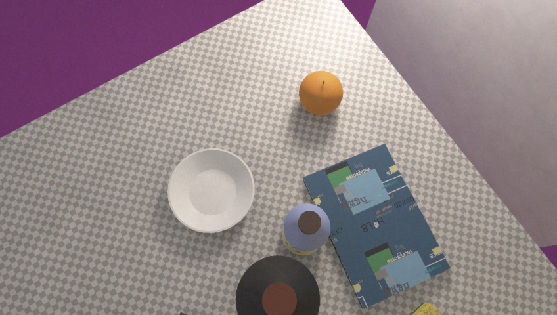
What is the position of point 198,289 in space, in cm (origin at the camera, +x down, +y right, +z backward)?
(20.8, -12.5, -65.9)

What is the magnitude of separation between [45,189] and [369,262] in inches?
21.46

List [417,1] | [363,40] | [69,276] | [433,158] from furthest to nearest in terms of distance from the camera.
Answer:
[417,1] → [363,40] → [433,158] → [69,276]

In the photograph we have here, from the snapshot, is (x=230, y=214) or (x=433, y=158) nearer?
(x=230, y=214)

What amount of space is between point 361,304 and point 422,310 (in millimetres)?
89

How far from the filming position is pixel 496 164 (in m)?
1.053

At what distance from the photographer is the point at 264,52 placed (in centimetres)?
78.8

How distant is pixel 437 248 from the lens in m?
0.671

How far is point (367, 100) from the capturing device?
2.502ft

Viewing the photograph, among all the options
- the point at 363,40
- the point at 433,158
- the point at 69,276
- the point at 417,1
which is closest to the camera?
the point at 69,276

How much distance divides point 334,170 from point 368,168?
0.059 meters

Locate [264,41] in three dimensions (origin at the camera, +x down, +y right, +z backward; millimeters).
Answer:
(-221, -27, -796)

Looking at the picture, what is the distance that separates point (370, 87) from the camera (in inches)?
30.33

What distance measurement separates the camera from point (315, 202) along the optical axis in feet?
2.263

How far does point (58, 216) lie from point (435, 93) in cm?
93.1

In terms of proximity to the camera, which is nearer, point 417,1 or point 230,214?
point 230,214

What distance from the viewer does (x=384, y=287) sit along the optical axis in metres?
0.652

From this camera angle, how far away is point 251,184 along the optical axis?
0.689 m

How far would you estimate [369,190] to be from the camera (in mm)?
697

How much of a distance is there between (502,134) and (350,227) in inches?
20.84

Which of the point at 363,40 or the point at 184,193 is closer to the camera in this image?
the point at 184,193

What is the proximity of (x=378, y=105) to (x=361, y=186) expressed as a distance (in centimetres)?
15.9

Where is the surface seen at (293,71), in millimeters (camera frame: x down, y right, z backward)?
(-160, 27, -778)
